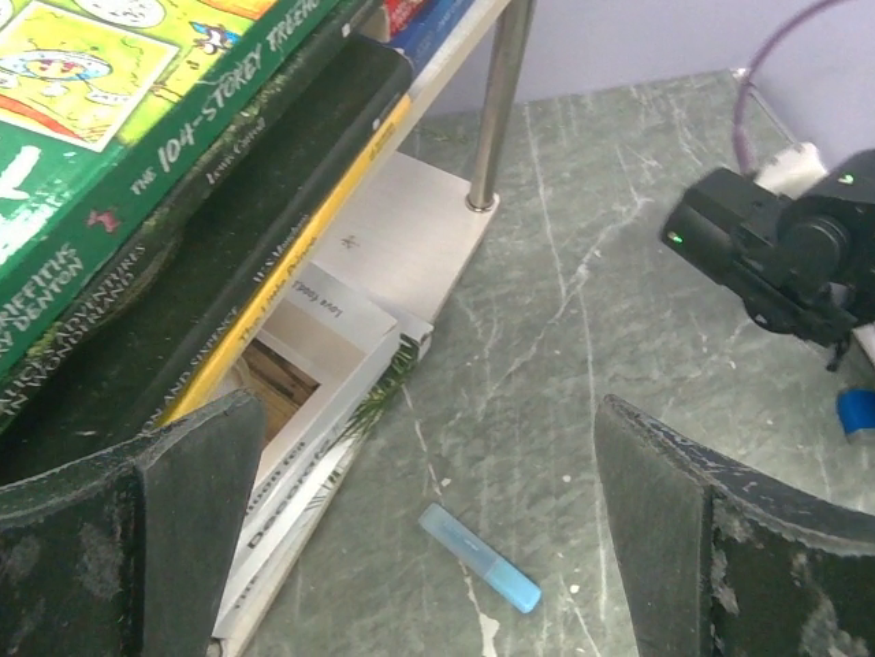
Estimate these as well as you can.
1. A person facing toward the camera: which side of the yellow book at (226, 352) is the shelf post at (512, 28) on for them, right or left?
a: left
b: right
a
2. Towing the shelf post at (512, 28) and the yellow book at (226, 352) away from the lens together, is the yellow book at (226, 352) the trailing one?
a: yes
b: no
a
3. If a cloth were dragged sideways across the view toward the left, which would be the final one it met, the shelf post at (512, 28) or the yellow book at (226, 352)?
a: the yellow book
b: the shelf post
a
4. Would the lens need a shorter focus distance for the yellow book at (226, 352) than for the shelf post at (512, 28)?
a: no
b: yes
b
